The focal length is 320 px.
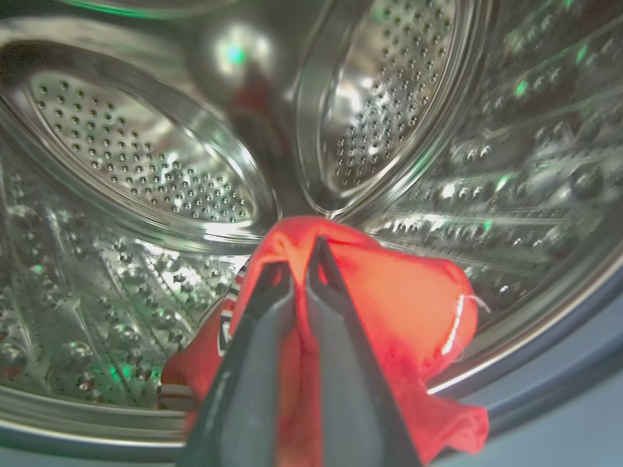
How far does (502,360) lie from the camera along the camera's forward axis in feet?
0.631

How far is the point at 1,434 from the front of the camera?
0.453 ft

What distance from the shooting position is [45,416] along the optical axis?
0.159 m

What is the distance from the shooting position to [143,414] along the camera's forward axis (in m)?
0.199

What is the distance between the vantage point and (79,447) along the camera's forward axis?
0.163 metres

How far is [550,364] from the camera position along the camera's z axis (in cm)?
16.9

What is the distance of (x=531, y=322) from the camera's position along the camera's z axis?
188mm

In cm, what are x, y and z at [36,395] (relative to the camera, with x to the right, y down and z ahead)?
(-14.4, 8.5, 16.1)

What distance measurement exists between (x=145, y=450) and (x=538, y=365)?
229 mm

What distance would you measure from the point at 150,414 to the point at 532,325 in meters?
0.240

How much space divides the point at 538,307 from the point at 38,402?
280 mm

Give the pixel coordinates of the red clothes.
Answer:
(399, 311)

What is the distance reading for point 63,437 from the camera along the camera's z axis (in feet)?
0.526

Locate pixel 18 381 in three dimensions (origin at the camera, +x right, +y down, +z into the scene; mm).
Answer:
(-150, 76, 156)

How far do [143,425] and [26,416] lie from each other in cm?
6.3
